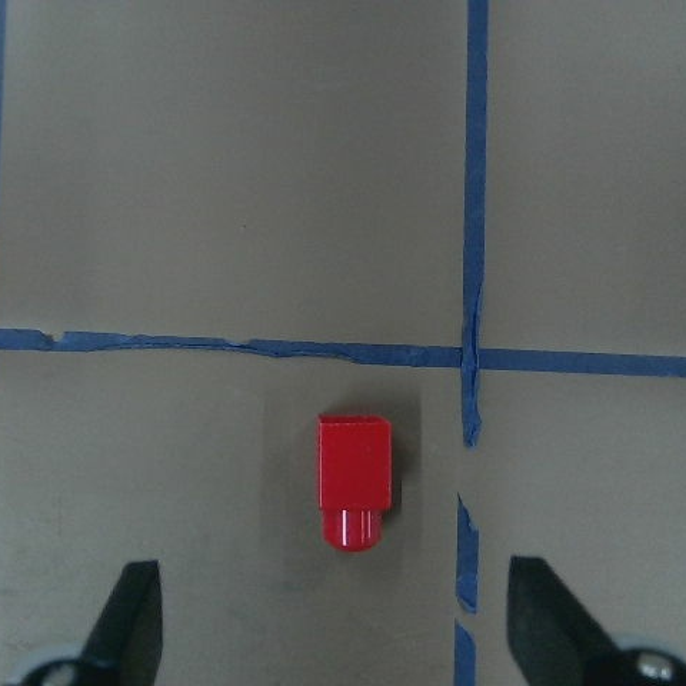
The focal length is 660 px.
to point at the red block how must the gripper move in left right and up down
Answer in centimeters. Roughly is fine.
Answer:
right 2, up 0
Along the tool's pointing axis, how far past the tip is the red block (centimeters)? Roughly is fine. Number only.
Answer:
12
